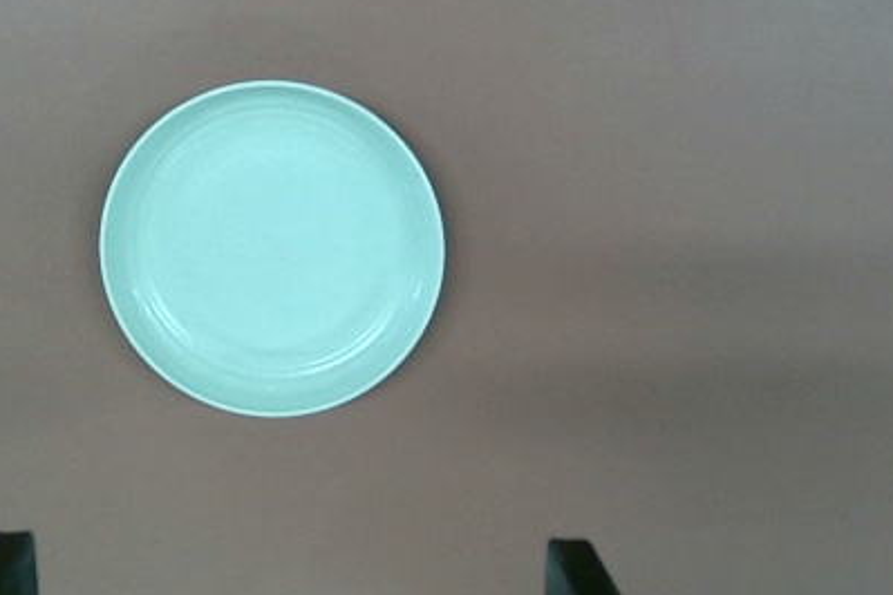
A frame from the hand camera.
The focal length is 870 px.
Determine whether the blue plate near x=274, y=240 is wider than 0.09 metres. Format: JSON
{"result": true}

The blue plate near x=274, y=240 is how far from the camera? (in m) Roughly is fine. Format: JSON
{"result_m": 0.52}

